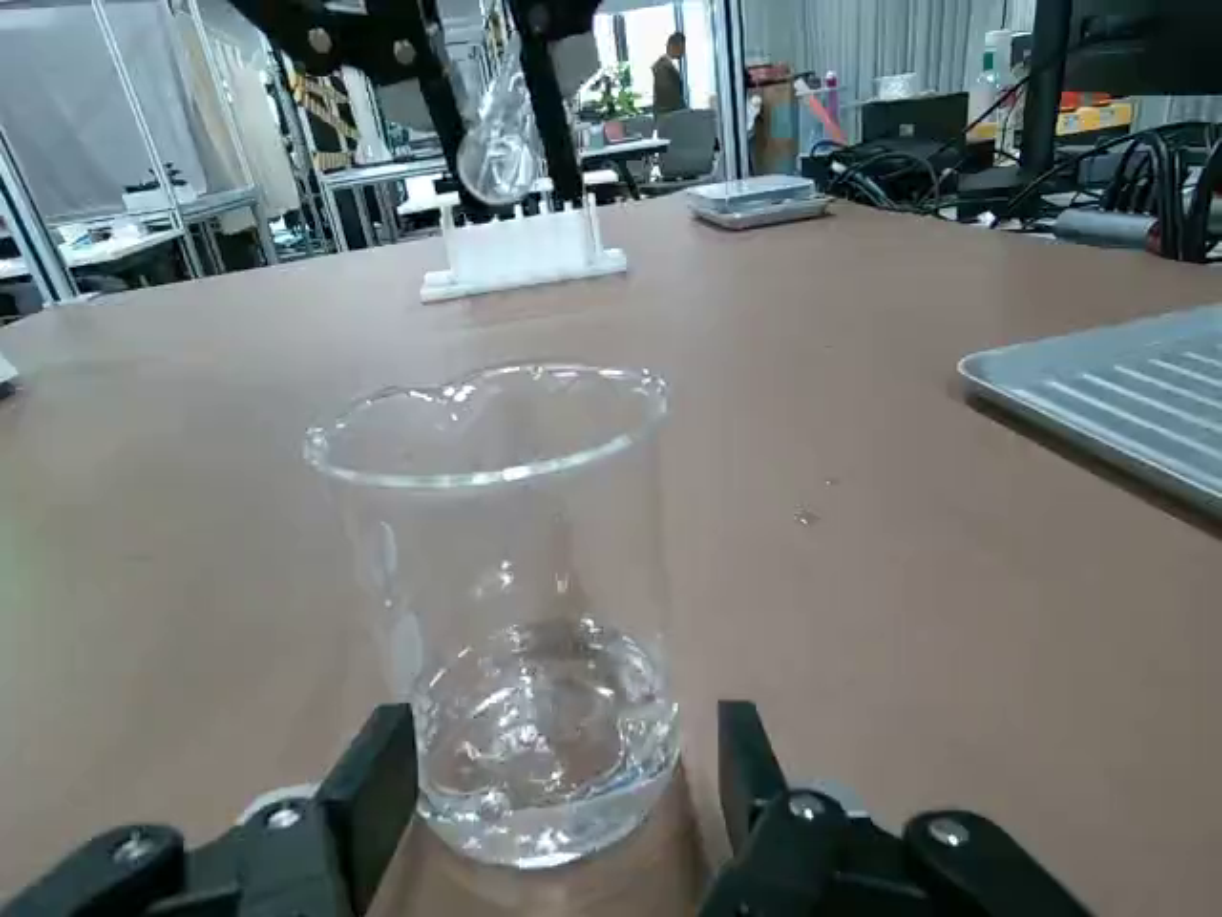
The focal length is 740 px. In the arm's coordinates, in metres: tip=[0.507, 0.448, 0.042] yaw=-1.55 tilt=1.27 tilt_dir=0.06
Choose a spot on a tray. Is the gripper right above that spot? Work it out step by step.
Tray: pixel (1131, 390)
Spot straight below the gripper: (588, 798)
Offset right in the image ≈ 0.251 m
Offset up in the image ≈ 0.208 m
Image right, in the arm's axes = (cos(yaw), sin(yaw)) = (cos(-1.55), sin(-1.55)) = (0.021, -1.000)
Image up, in the arm's axes = (-sin(yaw), cos(yaw)) = (1.000, 0.021)
Move = offset right × image right + offset up × image up = 0.251 × (0.021, -1.000) + 0.208 × (1.000, 0.021) = (0.213, -0.247) m
Target = tip + move = (0.507, 0.448) + (0.213, -0.247) = (0.720, 0.201) m
Distance to move = √(0.213² + (-0.247)²) = 0.326 m
Lined up (within 0.02 m)? 0.326 ≥ 0.02, so no
